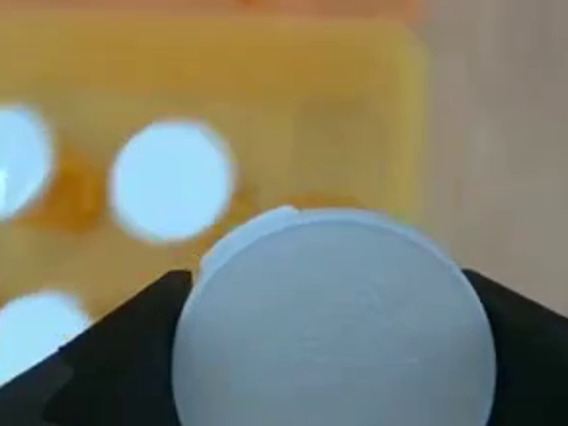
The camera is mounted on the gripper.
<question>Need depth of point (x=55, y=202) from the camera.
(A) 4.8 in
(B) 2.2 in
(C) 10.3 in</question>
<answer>(C) 10.3 in</answer>
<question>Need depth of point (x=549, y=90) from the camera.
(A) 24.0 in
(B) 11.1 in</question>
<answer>(B) 11.1 in</answer>
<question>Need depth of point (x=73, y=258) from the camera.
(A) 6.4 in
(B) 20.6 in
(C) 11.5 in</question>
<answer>(C) 11.5 in</answer>
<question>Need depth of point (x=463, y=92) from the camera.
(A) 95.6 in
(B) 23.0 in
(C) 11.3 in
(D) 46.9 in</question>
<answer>(C) 11.3 in</answer>
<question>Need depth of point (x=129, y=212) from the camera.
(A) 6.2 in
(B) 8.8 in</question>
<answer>(B) 8.8 in</answer>
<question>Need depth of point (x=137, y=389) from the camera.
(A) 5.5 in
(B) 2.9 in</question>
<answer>(B) 2.9 in</answer>
